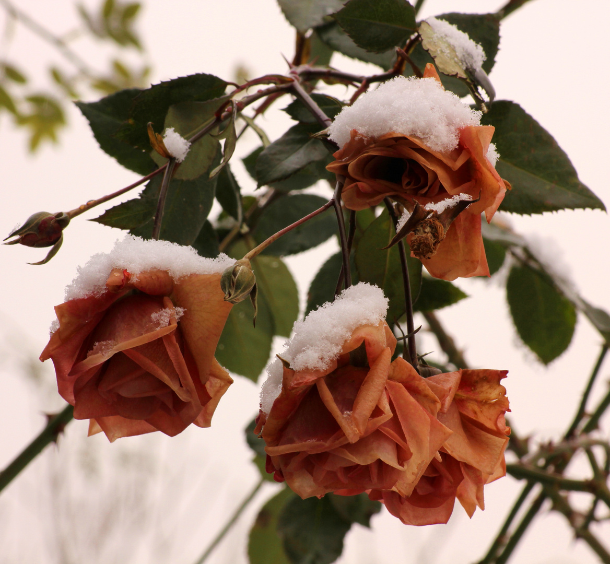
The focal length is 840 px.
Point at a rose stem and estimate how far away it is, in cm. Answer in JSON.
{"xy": [407, 295], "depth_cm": 28.1}
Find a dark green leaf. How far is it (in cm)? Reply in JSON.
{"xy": [534, 164], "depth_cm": 32.9}
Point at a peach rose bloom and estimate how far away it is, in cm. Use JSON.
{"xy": [427, 185], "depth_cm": 25.6}
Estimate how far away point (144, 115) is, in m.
0.329
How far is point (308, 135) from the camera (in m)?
0.329
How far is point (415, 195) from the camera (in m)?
0.261
